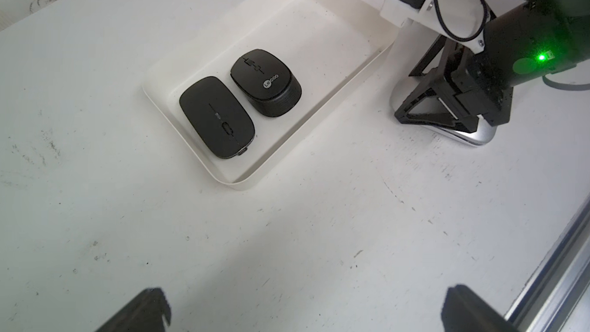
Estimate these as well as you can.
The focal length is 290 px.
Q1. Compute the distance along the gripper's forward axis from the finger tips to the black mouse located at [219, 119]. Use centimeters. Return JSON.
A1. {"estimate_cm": 24.2}

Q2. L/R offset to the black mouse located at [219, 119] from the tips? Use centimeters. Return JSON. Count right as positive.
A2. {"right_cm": -9.9}

